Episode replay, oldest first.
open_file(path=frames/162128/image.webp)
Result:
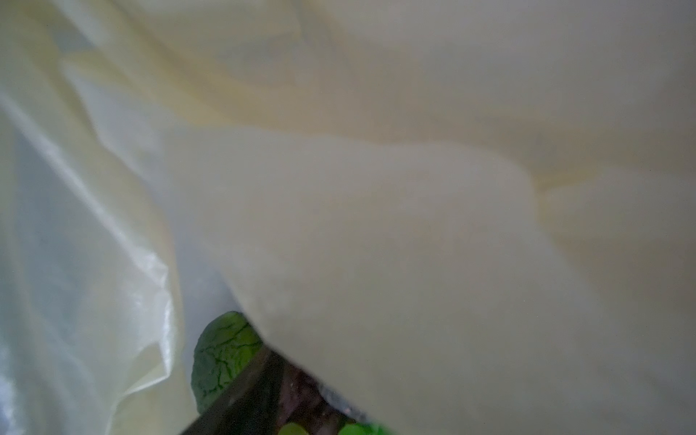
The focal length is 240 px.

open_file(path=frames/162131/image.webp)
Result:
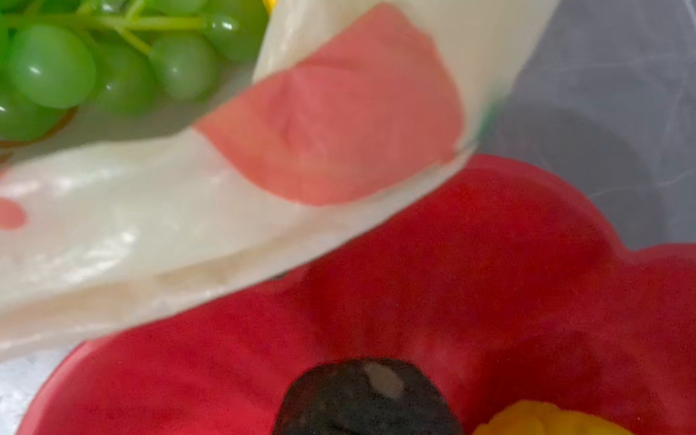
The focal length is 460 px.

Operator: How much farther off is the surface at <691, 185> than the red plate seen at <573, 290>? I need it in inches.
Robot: Looks like 1.9 inches.
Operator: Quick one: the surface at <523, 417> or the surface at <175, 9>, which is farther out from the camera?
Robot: That's the surface at <523, 417>.
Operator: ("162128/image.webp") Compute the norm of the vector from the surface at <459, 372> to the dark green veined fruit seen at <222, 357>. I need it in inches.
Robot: Straight line: 5.5 inches.
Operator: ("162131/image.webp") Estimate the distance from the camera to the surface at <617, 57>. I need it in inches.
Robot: Somewhere near 6.9 inches.
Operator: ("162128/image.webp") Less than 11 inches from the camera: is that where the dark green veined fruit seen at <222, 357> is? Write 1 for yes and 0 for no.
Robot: 1
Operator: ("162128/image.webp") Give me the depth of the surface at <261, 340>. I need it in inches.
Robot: It's about 6.3 inches away.
